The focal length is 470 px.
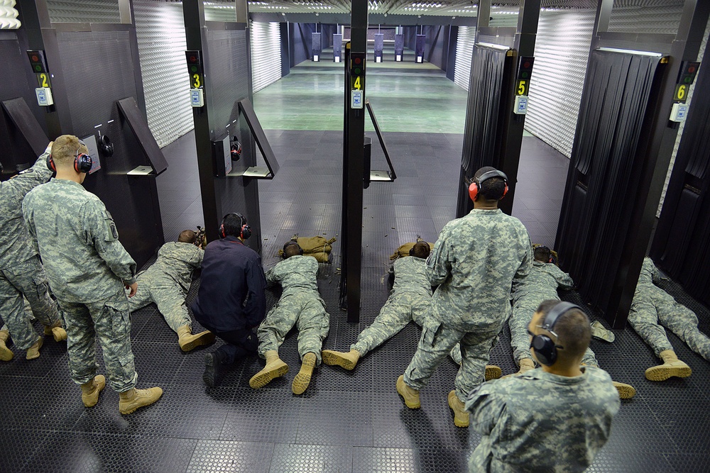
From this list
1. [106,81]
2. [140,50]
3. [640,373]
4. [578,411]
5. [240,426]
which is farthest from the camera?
[140,50]

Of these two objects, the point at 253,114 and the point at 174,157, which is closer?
the point at 253,114

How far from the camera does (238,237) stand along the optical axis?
3.78 metres

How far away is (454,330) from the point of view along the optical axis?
10.5ft

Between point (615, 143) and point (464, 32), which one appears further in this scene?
point (464, 32)

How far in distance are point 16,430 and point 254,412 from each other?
65.5 inches

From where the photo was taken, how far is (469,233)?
291cm

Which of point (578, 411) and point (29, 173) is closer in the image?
point (578, 411)

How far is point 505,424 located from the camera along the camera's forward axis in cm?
193

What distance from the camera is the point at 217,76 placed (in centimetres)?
460

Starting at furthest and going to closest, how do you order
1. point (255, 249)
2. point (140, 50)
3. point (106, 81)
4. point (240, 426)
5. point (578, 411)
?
point (140, 50), point (255, 249), point (106, 81), point (240, 426), point (578, 411)

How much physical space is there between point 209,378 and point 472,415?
7.58ft

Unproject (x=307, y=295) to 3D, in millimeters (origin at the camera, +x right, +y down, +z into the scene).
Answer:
(-459, 565, 4539)

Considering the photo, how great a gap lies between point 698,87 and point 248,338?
18.3 ft

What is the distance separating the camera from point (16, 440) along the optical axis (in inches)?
130

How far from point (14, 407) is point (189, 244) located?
2193 mm

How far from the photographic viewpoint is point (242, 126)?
5598 mm

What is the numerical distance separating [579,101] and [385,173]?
7.85 metres

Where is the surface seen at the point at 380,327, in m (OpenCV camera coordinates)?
(0.23, 0.83, 4.30)

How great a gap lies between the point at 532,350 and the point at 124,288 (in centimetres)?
277

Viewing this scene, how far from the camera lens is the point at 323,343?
4391 mm

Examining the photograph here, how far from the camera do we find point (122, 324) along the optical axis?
10.9ft

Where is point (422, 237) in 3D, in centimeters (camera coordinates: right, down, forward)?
(96, 1, 670)
